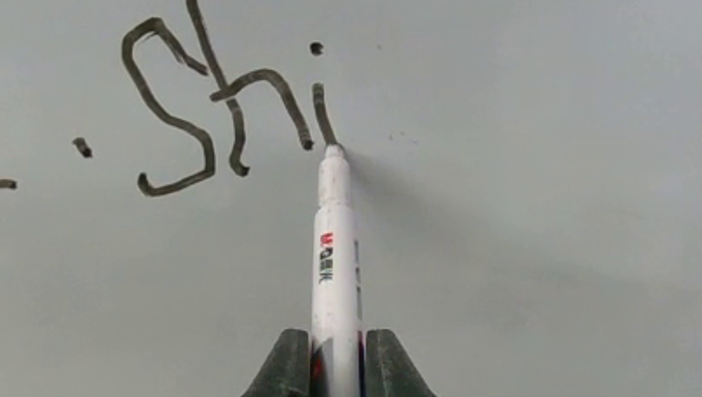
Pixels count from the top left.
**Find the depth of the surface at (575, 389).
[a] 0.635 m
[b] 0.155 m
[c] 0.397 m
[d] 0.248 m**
d

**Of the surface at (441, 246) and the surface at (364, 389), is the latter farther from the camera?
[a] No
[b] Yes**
a

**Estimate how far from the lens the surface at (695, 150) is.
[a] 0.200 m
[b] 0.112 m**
a

